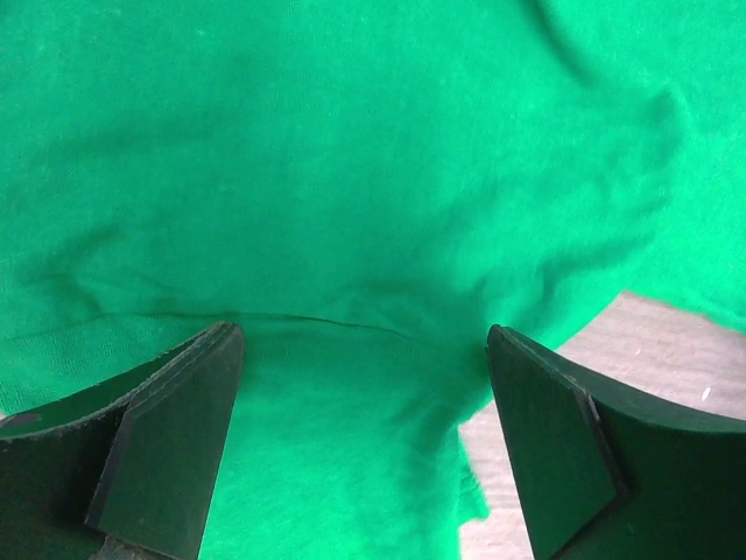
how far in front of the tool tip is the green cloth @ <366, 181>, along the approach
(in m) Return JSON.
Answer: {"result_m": 0.050}
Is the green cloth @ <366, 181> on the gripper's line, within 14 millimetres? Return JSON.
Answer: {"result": false}
